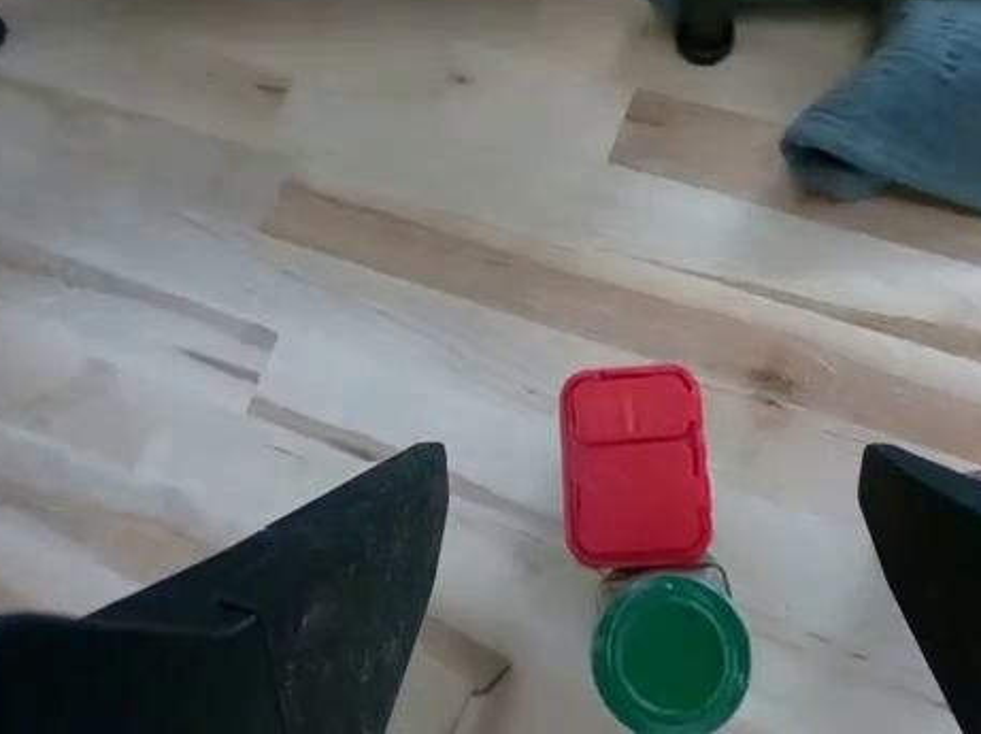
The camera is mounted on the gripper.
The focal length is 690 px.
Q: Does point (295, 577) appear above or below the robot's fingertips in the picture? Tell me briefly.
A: In the picture, point (295, 577) is below the robot's fingertips.
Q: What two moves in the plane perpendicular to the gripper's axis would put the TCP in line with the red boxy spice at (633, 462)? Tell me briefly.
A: Go 0.002 m right and 0.058 m down.
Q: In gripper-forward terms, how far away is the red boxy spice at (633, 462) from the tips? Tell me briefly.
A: It's 0.106 m.
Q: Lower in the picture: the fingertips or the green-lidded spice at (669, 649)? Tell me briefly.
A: In the picture, the green-lidded spice at (669, 649) appears lower than the fingertips.
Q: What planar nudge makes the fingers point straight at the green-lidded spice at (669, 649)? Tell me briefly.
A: Go 0.010 m right and 0.088 m down.
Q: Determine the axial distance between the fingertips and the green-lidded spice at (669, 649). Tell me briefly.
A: The green-lidded spice at (669, 649): 0.054 m.
